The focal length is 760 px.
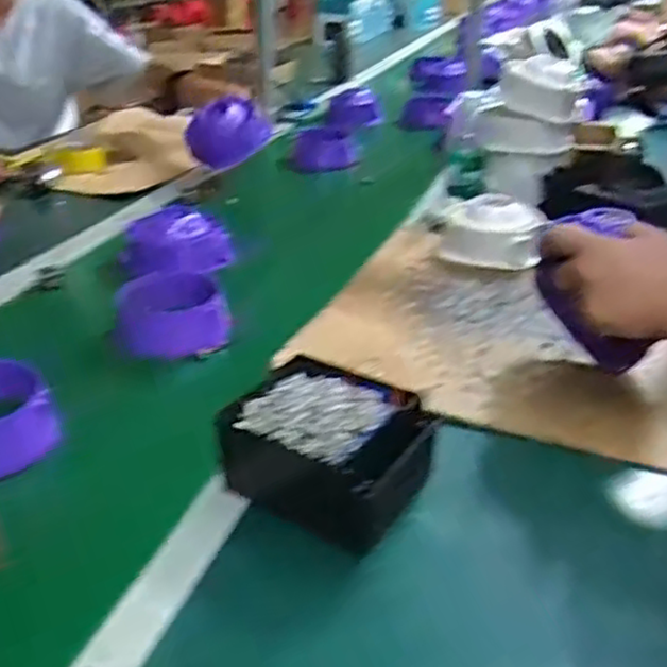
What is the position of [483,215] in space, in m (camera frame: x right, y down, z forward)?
(0.208, -0.165, 1.064)

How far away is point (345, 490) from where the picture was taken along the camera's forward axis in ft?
1.823

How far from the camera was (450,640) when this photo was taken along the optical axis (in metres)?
0.516

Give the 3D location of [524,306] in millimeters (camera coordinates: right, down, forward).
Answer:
(235, -34, 949)

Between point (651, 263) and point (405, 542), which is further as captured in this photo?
point (651, 263)

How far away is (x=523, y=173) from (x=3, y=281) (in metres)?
0.812

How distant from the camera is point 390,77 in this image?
2525mm

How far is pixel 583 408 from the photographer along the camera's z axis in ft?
2.488

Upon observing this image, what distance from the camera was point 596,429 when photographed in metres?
0.741

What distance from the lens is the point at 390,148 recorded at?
167.3 centimetres

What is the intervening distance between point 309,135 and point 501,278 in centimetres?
72.4

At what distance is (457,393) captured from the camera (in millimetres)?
757

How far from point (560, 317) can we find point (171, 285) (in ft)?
1.403

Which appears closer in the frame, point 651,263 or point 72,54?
point 651,263

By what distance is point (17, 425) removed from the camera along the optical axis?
67.6 centimetres

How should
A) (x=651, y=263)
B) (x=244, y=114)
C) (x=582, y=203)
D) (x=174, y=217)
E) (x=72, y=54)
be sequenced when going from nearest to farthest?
(x=651, y=263), (x=174, y=217), (x=582, y=203), (x=244, y=114), (x=72, y=54)

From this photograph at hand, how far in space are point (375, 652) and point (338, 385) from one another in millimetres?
212

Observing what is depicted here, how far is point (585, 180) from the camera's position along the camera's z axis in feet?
3.950

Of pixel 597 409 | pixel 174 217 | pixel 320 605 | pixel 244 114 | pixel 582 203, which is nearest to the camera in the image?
pixel 320 605

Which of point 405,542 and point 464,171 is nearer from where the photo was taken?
point 405,542

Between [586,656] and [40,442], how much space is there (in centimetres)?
47.6

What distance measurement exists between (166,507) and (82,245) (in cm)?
46.3

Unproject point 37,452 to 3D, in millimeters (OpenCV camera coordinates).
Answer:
(-266, 107, 678)
